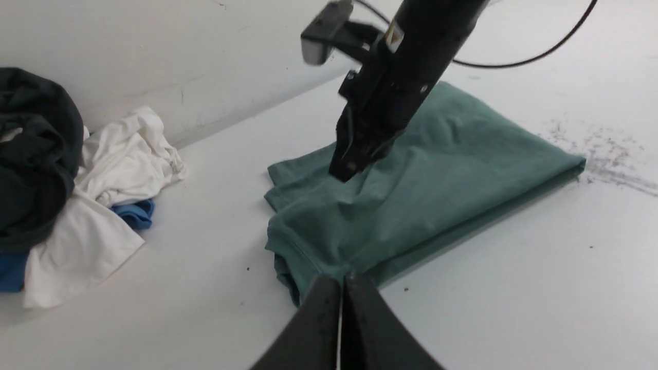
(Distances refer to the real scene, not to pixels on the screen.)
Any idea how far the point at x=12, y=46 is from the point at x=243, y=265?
14.6 in
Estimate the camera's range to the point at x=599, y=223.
18.5 in
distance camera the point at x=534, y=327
15.6 in
